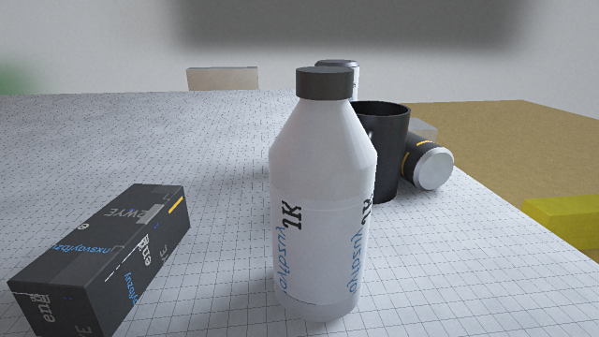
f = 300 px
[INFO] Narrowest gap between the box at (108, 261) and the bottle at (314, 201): 8.9 centimetres
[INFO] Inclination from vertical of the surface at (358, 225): 0 degrees
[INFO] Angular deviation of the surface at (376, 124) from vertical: 0 degrees
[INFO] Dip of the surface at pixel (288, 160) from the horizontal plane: 58 degrees
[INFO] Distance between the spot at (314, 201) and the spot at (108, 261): 12.6 centimetres
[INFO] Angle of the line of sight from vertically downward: 65 degrees
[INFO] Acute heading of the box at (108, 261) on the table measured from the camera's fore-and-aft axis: 6 degrees
